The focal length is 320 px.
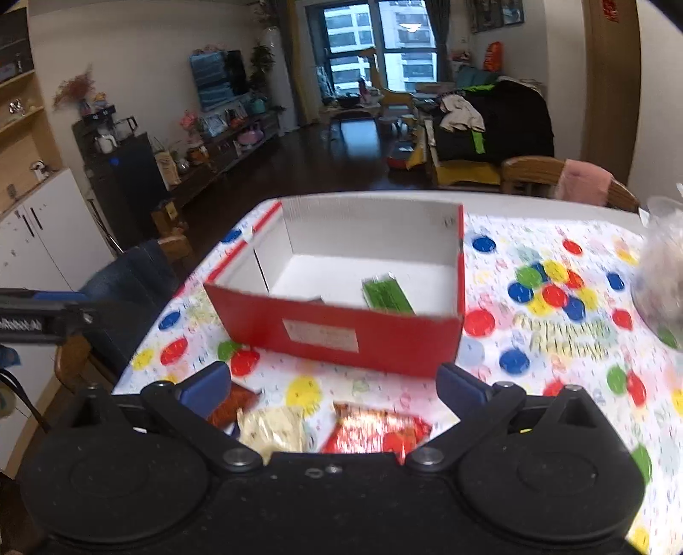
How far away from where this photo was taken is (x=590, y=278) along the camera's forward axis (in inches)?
15.22

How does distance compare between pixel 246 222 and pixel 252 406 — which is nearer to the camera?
pixel 252 406

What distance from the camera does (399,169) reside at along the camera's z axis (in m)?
2.60

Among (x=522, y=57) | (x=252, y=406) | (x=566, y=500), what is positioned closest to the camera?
(x=566, y=500)

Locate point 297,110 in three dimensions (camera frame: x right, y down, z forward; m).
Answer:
(-0.572, -2.729, 4.241)

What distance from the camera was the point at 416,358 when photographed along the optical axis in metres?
0.30

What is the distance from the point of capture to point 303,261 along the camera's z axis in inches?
20.76

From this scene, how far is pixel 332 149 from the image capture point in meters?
3.31

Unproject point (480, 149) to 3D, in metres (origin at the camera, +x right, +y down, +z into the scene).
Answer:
(0.881, -0.858, 1.653)

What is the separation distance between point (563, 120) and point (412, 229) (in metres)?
2.02

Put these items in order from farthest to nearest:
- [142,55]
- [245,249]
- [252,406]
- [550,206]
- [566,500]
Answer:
[142,55], [550,206], [245,249], [252,406], [566,500]

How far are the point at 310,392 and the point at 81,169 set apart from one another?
2.53m

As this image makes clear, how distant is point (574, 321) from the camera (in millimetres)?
336

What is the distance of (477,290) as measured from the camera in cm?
41.5

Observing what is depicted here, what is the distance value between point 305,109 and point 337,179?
8.085 ft

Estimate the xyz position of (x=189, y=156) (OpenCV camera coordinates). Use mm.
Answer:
(-1430, -1312, 2685)

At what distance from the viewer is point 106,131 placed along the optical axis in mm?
1699

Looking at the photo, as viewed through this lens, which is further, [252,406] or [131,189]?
[131,189]

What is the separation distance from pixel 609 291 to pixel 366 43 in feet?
16.47

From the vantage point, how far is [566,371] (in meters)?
0.29

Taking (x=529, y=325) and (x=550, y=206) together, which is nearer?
(x=529, y=325)

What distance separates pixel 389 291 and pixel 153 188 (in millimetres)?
2354

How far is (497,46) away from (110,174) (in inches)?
133.76
